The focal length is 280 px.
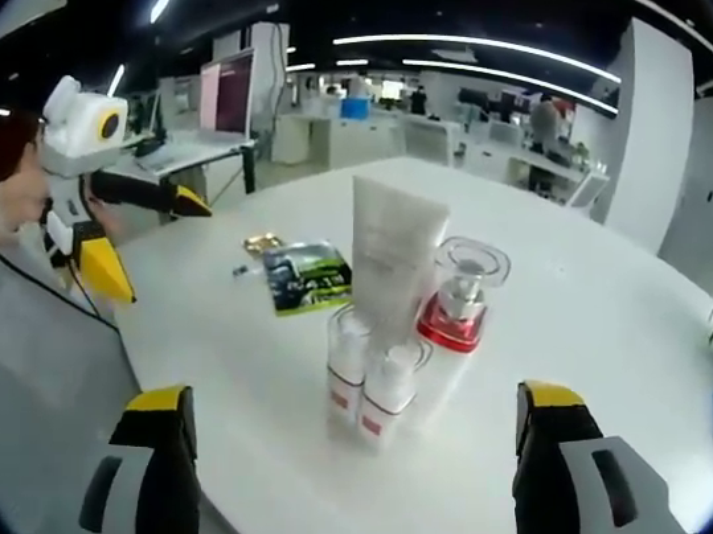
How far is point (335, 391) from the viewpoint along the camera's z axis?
17.9cm

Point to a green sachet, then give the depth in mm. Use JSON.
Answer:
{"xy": [304, 276], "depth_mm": 386}

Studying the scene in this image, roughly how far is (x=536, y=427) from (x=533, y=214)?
81.5 cm

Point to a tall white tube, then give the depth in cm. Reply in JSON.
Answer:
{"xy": [394, 254], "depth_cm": 15.5}

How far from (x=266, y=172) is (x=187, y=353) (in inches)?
136.23

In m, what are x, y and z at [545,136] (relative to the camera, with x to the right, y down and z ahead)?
(2.450, -1.685, 2.739)

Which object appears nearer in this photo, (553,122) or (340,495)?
(340,495)

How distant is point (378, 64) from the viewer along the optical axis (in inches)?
161.12

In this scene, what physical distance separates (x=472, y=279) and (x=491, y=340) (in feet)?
0.723

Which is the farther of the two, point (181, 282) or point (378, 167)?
point (378, 167)

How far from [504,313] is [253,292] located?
34.1 cm

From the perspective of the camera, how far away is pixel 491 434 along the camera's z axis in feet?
0.664

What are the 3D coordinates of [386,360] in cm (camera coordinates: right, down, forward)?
(1.5, 4.7, 13.5)

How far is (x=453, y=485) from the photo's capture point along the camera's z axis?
16.5 centimetres

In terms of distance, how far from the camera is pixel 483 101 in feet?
12.712

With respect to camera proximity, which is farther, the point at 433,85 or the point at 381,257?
the point at 433,85

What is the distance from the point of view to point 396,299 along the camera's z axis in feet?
0.537

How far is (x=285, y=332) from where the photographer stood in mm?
302

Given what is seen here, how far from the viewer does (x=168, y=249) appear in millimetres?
436
